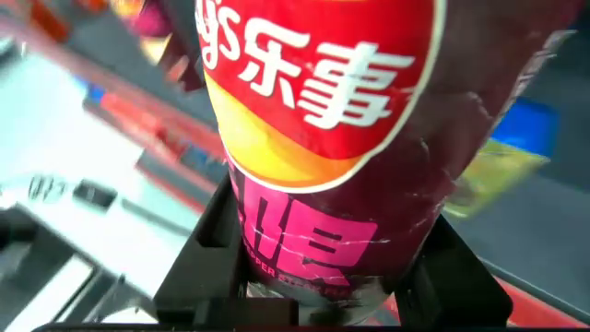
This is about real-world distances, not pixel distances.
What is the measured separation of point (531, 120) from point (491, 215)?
147mm

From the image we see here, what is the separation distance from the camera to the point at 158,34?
1.113ft

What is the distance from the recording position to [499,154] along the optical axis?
0.198m

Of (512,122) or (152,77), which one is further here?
(152,77)

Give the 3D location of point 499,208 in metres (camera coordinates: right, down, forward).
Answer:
(0.214, 0.047, 0.306)

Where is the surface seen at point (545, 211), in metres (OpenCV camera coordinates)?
(0.256, 0.049, 0.298)

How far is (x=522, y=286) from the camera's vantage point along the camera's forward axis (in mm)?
277

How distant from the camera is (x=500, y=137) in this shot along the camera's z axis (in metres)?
0.191

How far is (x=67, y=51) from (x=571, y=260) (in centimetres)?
76.2

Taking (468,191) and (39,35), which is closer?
(468,191)

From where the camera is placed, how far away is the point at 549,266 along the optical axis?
0.276 meters

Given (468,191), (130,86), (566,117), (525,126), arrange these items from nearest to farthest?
1. (525,126)
2. (468,191)
3. (566,117)
4. (130,86)

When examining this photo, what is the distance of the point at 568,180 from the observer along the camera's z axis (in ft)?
1.016

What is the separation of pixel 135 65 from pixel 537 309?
60.7 centimetres

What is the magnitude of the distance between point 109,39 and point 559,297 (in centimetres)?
70.6

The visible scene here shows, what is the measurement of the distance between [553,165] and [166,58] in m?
0.461

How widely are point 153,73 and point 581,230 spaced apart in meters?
0.568

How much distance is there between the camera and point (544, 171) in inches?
12.49

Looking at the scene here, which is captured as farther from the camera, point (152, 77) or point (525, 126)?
point (152, 77)

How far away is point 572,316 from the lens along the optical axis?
270 millimetres

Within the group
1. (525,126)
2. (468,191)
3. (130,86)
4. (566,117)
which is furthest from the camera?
(130,86)

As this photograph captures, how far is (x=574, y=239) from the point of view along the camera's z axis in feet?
0.930

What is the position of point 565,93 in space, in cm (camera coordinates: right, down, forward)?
(32.9, -8.3, 35.5)
